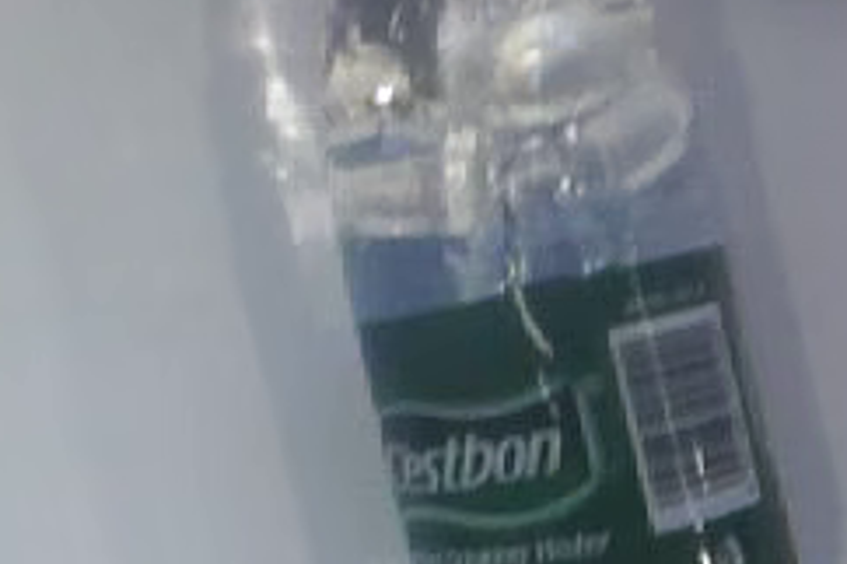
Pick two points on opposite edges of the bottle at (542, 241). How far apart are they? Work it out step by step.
Real size ≈ 6.1 cm
Endpoints: (349, 282), (722, 204)
Apparent size = sqrt((722 - 349)^2 + (282 - 204)^2) = 381 px
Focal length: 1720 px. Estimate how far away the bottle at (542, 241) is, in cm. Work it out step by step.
Distance from the camera = focal length * real size / apparent size = 1720 * 6.1 / 381 = 27.5 cm
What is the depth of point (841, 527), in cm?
31.5
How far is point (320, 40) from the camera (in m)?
0.31
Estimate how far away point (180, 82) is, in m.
0.31
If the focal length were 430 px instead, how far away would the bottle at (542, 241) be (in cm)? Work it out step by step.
Distance from the camera = focal length * real size / apparent size = 430 * 6.1 / 381 = 6.9 cm
